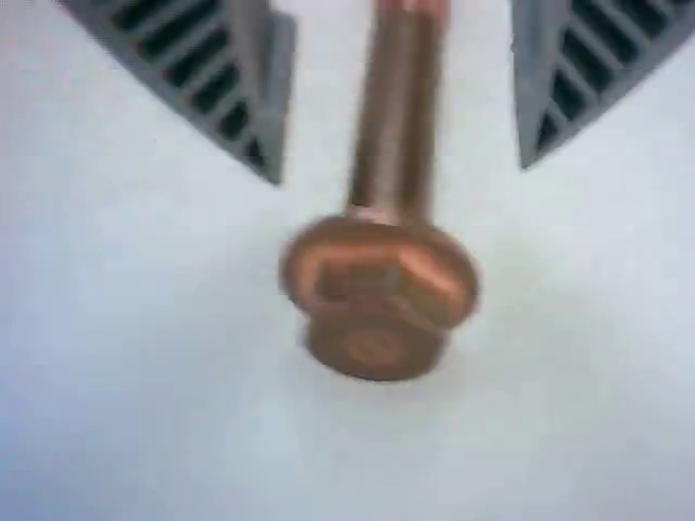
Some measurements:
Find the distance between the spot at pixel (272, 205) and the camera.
15 centimetres.
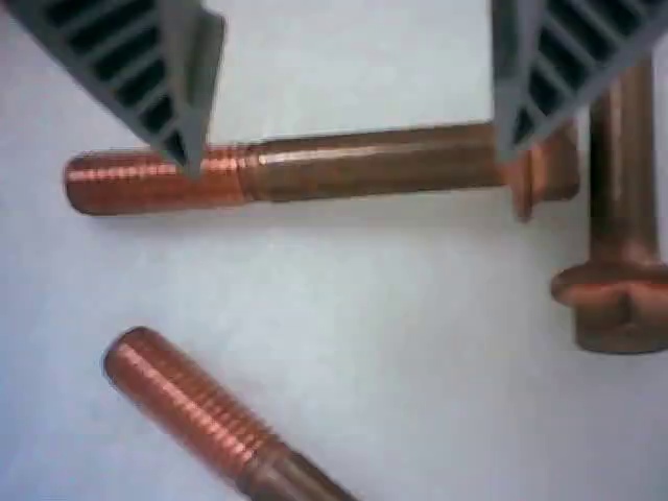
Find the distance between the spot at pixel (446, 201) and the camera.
16 centimetres.
